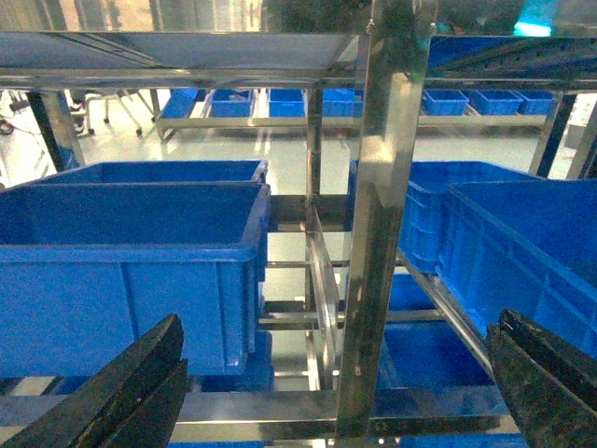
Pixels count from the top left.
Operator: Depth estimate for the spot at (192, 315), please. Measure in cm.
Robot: 42.8 centimetres
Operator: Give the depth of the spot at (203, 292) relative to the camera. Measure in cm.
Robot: 41.4 centimetres
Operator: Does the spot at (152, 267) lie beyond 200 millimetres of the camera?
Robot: yep
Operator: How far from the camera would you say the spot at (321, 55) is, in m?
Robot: 0.359 metres
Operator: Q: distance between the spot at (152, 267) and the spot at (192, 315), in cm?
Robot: 7.3 centimetres
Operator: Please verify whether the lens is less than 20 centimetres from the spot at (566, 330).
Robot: nope
